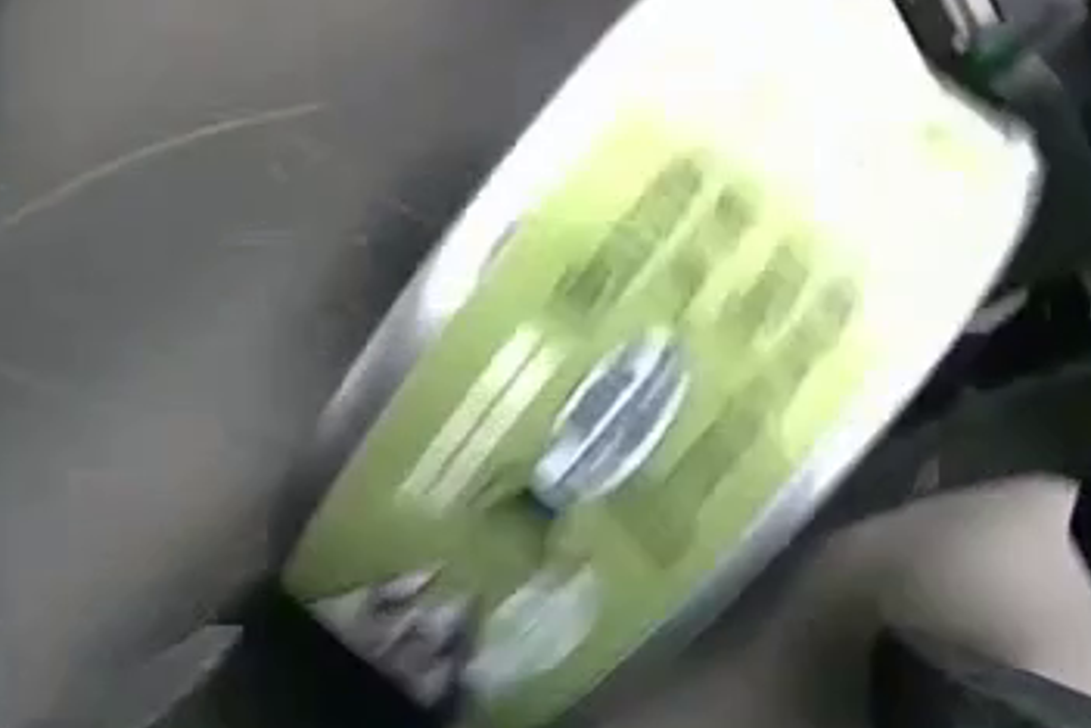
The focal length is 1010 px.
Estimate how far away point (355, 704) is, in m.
0.128
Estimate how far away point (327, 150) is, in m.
0.163
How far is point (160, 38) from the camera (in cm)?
15.4
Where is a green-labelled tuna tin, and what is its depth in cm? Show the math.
Location: (685, 309)
Opposite edges: (467, 208), (822, 500)
Size in pixels = √((822 - 467)² + (500 - 208)²) = 460 px
True size ≈ 4.4 cm
Depth = focal length · true size / size in pixels = 1010 · 4.4 / 460 = 9.7 cm
